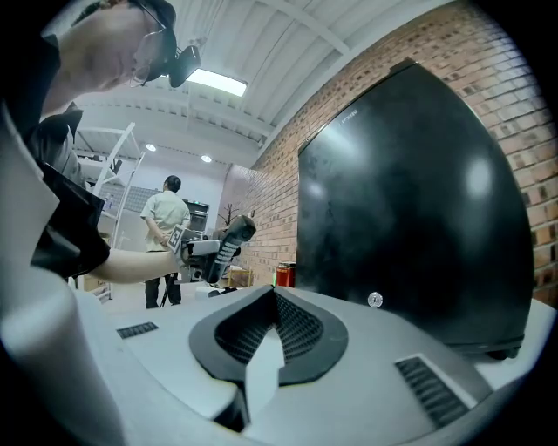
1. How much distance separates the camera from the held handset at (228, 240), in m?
It's roughly 0.274 meters from the lens.
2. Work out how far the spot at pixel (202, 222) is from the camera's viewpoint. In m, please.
4.368 meters from the camera.
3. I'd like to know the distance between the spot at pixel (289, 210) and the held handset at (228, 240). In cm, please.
approx 85.5 centimeters
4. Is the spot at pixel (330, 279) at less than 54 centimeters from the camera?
yes
